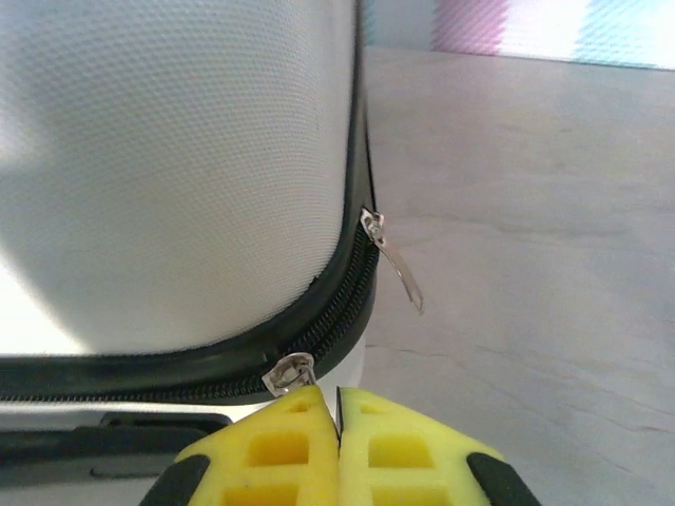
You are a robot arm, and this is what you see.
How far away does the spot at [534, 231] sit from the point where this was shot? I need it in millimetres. 294mm
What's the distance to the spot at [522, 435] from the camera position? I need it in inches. 7.7in
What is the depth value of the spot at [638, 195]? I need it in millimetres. 315mm
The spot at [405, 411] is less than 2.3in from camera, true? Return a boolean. false
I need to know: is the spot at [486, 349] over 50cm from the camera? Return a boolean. false
